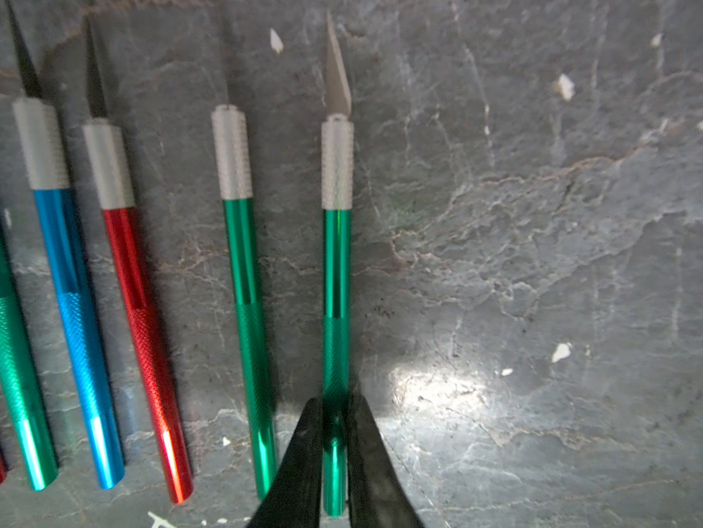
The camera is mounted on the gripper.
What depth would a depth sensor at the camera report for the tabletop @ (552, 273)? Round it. roughly 3 inches
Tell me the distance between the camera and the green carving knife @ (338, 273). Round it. roughly 3 inches
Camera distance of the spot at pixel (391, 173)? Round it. roughly 3 inches
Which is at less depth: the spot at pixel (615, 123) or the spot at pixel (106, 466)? the spot at pixel (615, 123)
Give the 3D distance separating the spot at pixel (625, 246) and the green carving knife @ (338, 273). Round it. roughly 3 inches
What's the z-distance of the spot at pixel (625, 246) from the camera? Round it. roughly 3 inches
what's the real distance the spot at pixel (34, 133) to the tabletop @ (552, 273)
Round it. roughly 6 inches
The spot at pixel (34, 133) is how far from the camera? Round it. roughly 3 inches
